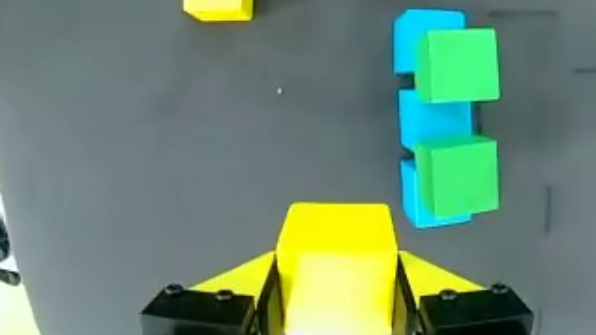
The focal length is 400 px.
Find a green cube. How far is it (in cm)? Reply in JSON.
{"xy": [458, 60], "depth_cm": 15.7}
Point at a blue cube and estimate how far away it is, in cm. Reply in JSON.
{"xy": [411, 23], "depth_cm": 18.2}
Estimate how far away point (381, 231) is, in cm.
10.3
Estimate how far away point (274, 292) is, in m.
0.087
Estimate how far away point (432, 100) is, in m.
0.157
